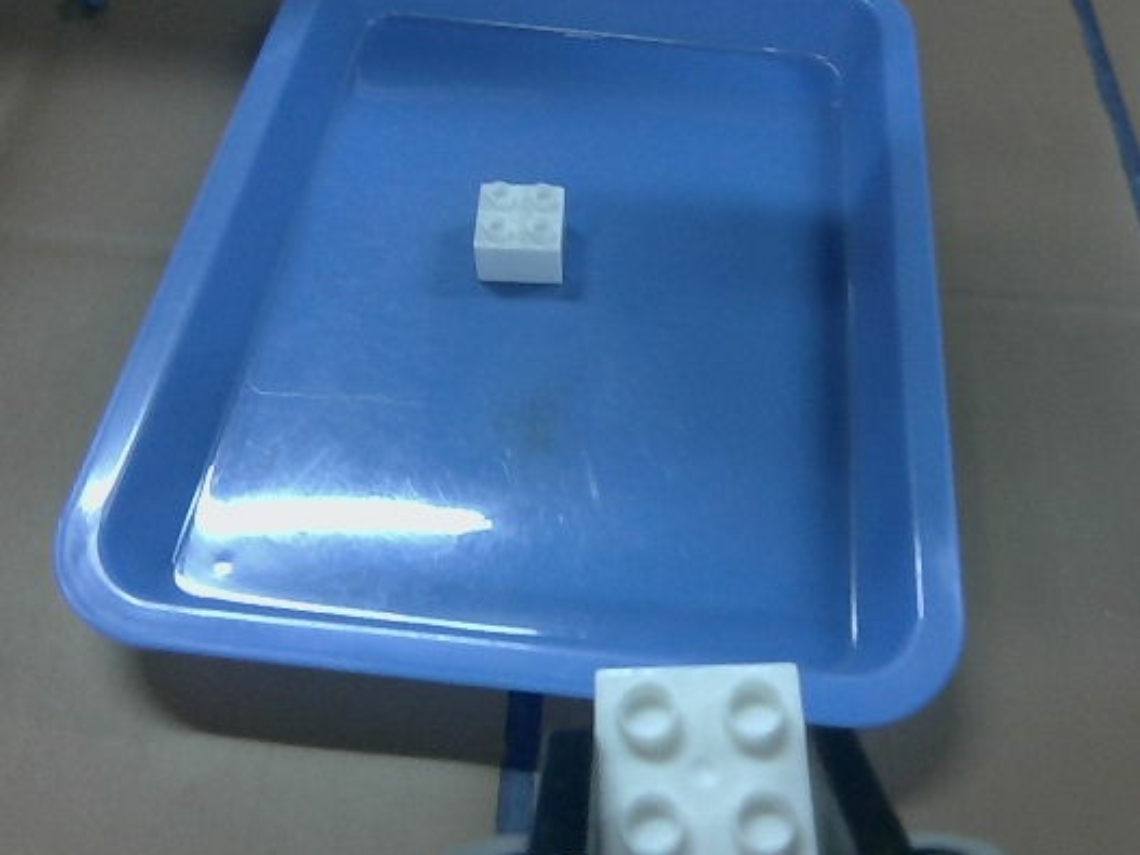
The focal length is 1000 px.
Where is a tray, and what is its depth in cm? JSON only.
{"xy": [370, 462], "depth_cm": 34.0}
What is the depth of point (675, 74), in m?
0.45
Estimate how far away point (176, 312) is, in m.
0.34
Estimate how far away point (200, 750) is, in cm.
28.7
